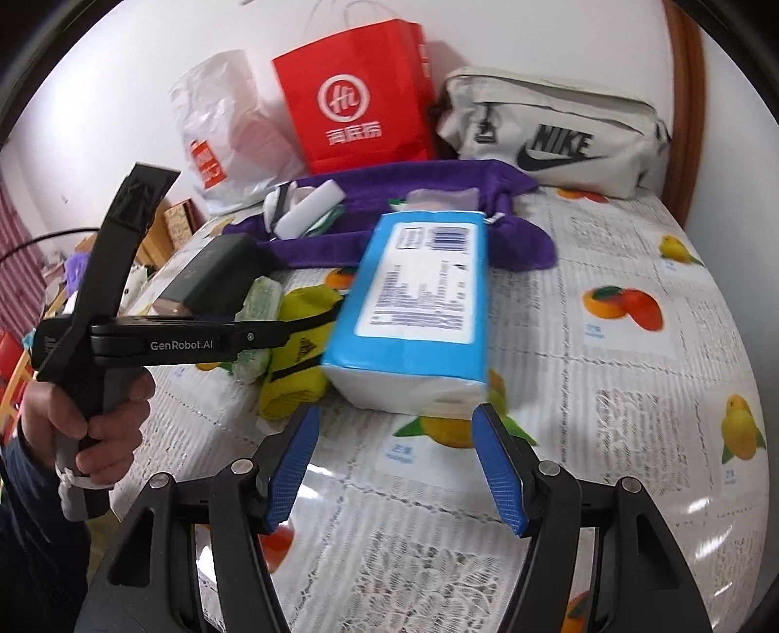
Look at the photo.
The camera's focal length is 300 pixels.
gripper aperture needed for the blue tissue pack at (407, 345)?
[A] 43 millimetres
[B] 84 millimetres
[C] 166 millimetres
Answer:
B
Where along the depth axis is the purple towel at (517, 245), counting from the camera?
[A] 165 millimetres
[B] 245 millimetres
[C] 362 millimetres
Answer:
B
